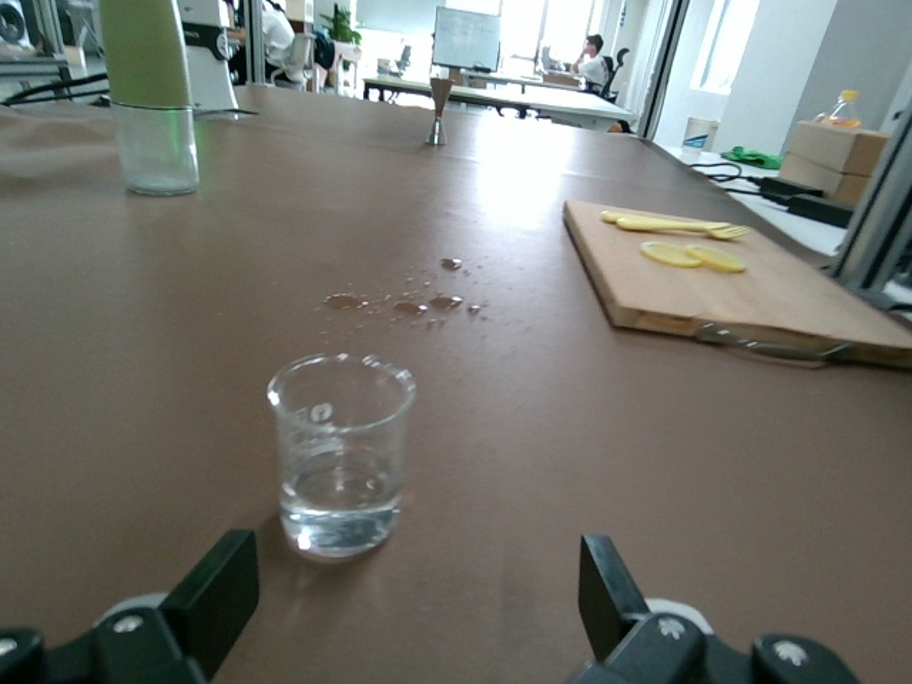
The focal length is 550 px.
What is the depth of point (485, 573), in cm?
20.1
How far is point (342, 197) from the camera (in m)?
0.64
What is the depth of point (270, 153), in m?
0.81
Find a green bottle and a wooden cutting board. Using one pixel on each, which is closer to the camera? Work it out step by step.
Green bottle: at (147, 93), depth: about 51.5 cm
Wooden cutting board: at (770, 305), depth: about 44.4 cm
Depths: 44.4 < 51.5
Closer: wooden cutting board
